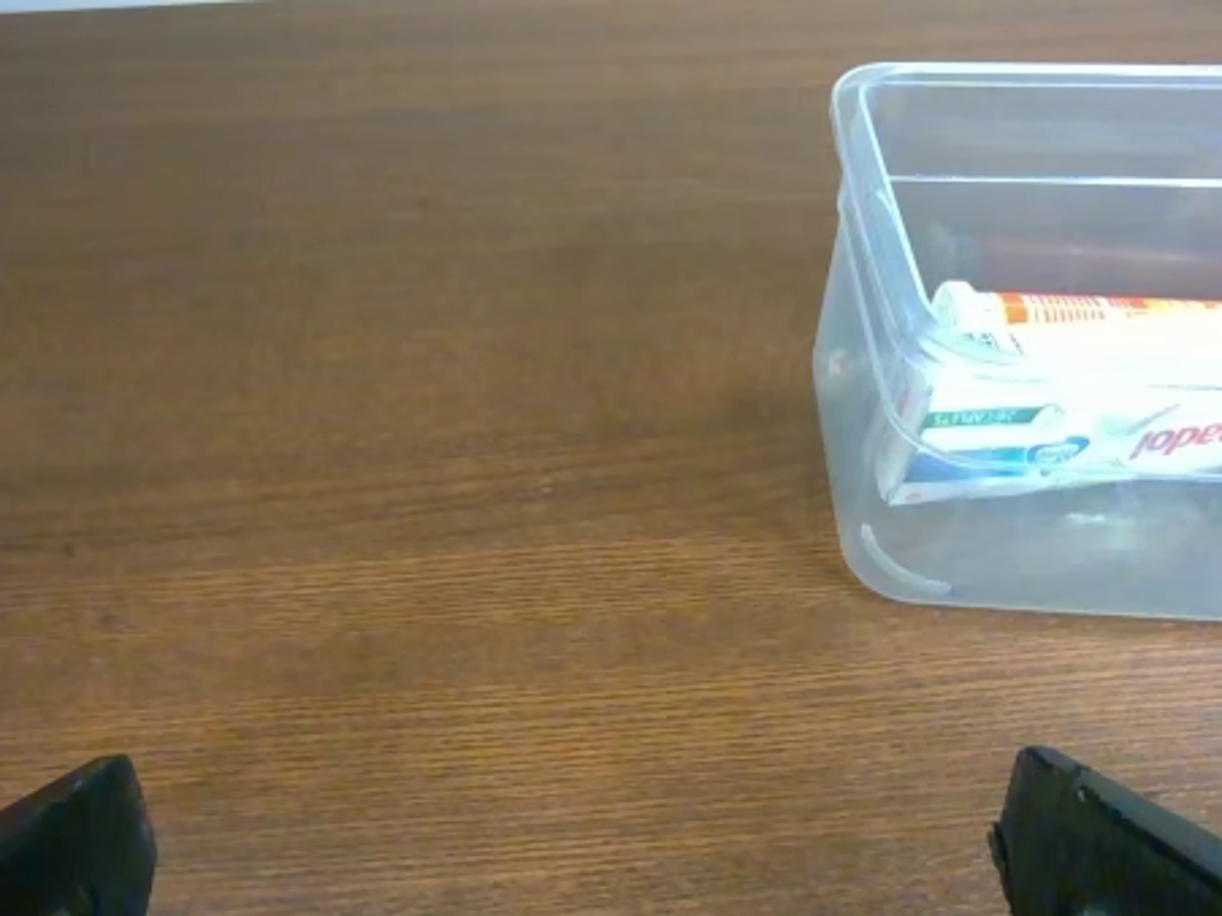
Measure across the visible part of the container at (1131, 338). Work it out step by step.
Real size ≈ 15.1 cm
Opposite edges: (1128, 612), (1135, 68)
Size in pixels = √((1135 − 1128)² + (612 − 68)²) = 544 px
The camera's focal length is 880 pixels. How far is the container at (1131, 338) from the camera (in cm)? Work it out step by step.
Distance = focal length × real size / size in pixels = 880 × 15.1 / 544 = 24.4 cm
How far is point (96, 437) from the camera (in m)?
0.298
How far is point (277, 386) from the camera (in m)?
0.313
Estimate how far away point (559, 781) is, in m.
0.220
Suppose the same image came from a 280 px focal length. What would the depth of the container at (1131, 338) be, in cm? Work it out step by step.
Distance = focal length × real size / size in pixels = 280 × 15.1 / 544 = 7.8 cm
